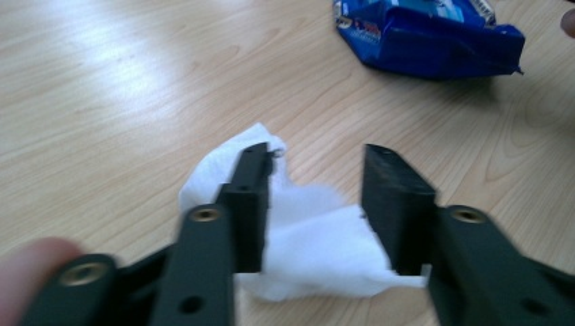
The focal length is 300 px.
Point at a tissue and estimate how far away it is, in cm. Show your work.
Location: (308, 235)
Opposite edges: (244, 287), (341, 196)
Span in pixels = sqrt((341 - 244)**2 + (287 - 196)**2) = 133 px
Actual span ~ 7.4 cm
Distance from the camera = focal length * actual span / span in pixels = 300 * 7.4 / 133 = 16.7 cm
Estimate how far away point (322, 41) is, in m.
0.279
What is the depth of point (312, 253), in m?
0.150
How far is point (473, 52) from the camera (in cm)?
21.7
